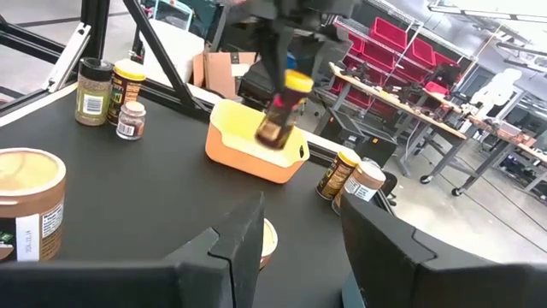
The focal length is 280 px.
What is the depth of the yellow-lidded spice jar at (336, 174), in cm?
60.1
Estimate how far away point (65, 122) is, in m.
0.447
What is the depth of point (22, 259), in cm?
23.8
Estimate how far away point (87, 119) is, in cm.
45.8
